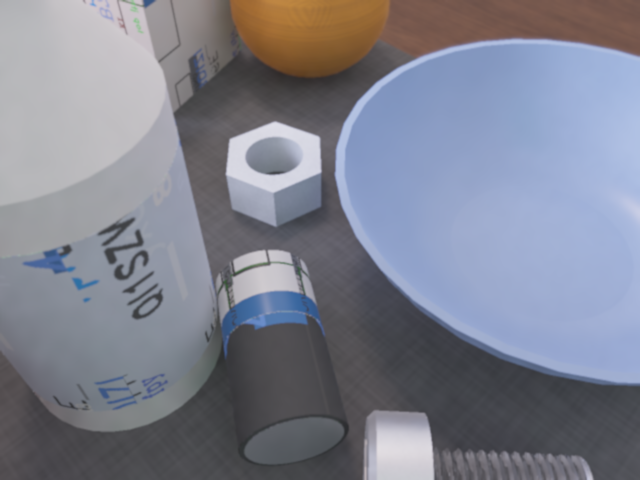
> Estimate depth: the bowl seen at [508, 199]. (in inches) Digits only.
10
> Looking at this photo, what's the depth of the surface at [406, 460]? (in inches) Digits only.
6
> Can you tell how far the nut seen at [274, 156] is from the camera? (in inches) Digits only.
11
